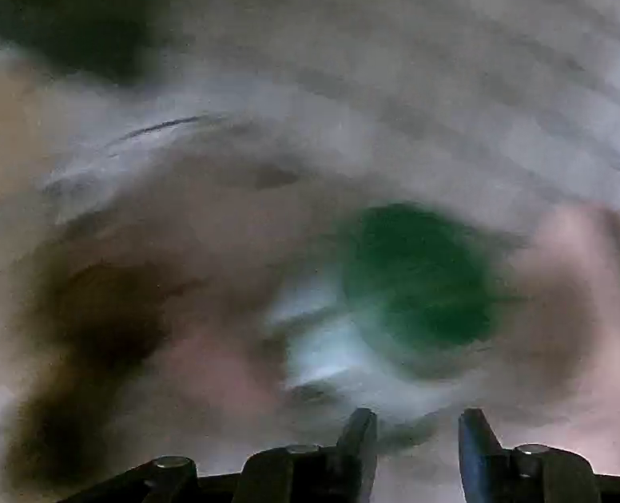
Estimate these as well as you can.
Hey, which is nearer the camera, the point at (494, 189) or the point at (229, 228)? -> the point at (229, 228)
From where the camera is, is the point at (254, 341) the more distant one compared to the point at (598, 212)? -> no
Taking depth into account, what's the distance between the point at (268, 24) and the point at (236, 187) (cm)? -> about 9.7 centimetres
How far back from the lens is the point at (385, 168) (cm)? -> about 30.7 centimetres
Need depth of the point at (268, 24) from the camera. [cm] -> about 29.0 centimetres
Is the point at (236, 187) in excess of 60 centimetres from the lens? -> no
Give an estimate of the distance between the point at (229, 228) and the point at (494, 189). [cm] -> about 16.0 centimetres
